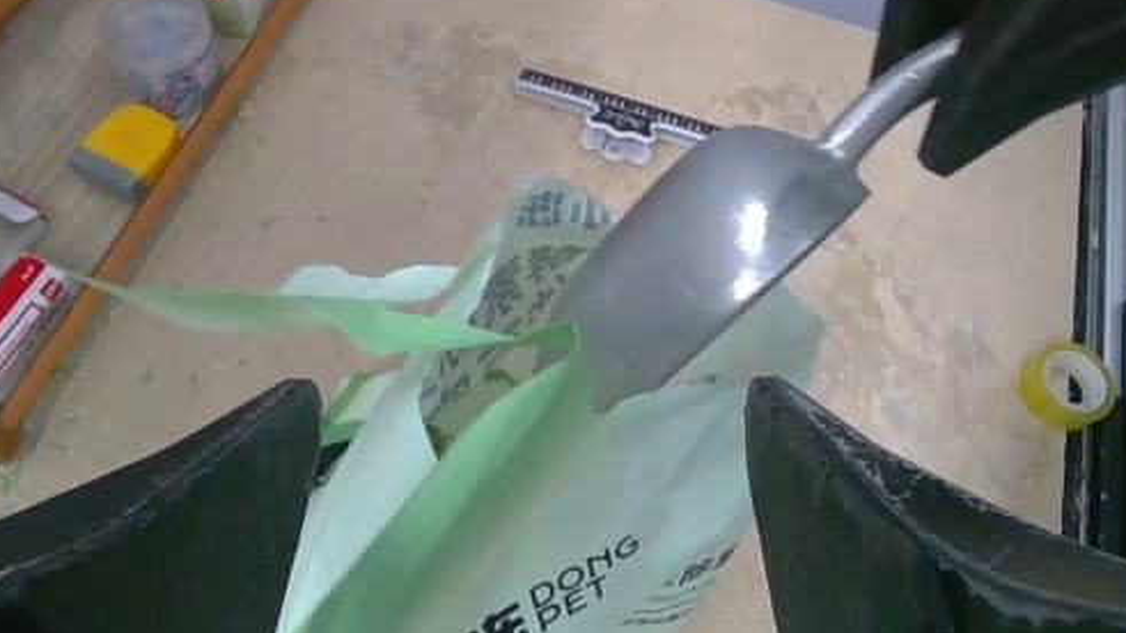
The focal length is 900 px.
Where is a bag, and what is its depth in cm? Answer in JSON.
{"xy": [494, 590], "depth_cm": 21.5}
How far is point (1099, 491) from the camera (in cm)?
47.8
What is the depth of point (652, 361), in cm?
21.5
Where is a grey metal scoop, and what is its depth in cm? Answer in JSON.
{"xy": [734, 216], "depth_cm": 21.4}
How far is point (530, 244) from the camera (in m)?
0.279
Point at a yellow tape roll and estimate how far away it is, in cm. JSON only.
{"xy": [1060, 372], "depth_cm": 50.9}
